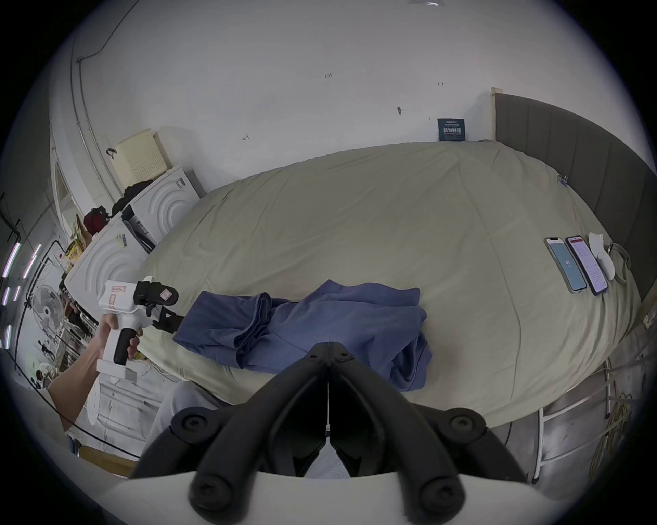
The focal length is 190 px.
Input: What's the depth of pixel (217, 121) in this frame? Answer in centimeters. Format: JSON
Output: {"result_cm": 97.0}
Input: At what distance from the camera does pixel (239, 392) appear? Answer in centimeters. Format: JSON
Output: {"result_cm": 25.4}
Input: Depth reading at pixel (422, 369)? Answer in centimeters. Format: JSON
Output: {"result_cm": 19.5}
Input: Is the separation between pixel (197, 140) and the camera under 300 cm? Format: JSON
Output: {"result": true}
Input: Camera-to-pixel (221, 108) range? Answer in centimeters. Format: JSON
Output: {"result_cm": 90.4}
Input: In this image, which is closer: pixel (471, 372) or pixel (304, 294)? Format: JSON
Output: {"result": "pixel (471, 372)"}
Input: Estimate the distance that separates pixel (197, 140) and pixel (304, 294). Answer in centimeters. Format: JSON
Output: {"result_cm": 157.3}
